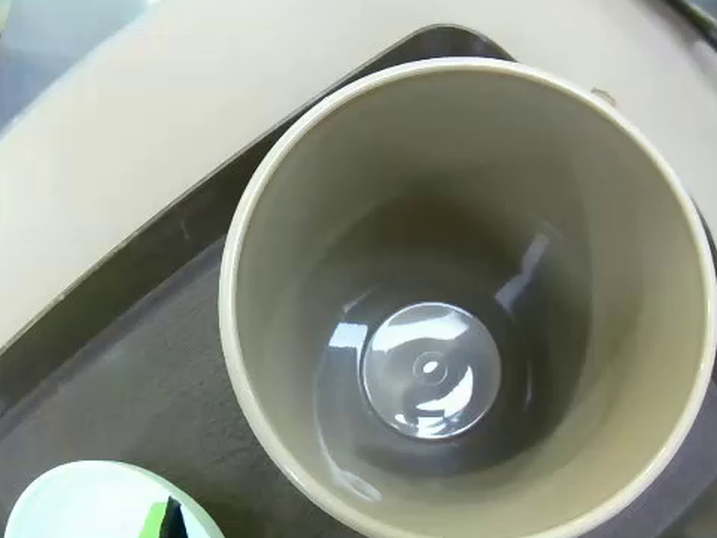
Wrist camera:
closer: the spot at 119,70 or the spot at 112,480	spot at 112,480
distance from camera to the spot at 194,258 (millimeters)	248
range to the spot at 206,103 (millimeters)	271
